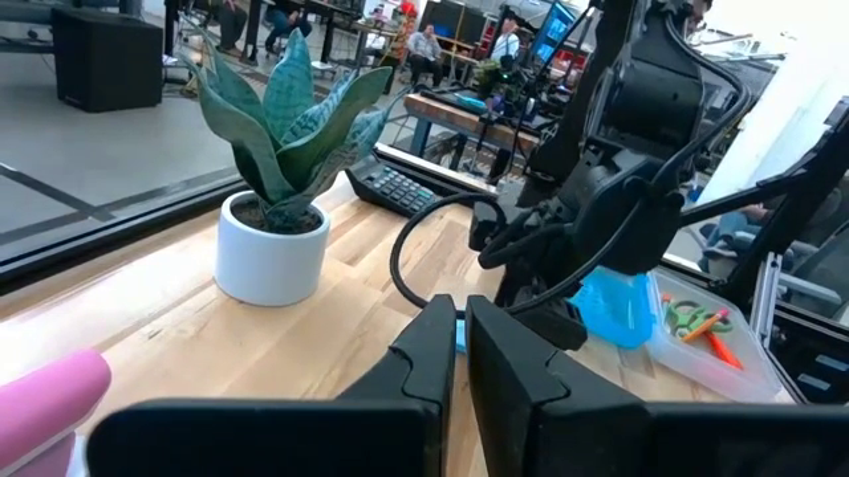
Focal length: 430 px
forward fingertip travel left to the plant pot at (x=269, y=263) = 25 centimeters.
required lateral move for the plant pot = Left.
